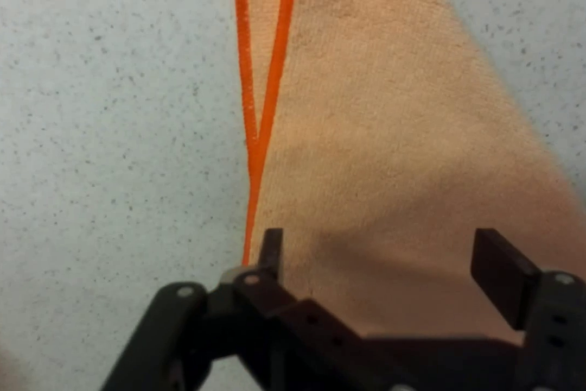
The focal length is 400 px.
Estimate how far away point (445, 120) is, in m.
0.185
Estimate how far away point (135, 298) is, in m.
0.239
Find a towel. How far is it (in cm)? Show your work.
Position in the image: (400, 159)
Edge pixels: (249, 171), (560, 171)
Apparent span = 560 − 249 = 311 px
Physical span ≈ 15.0 cm
Distance = focal length × physical span ÷ apparent span = 400 × 15.0 ÷ 311 = 19.3 cm
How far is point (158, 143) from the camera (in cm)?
20.2
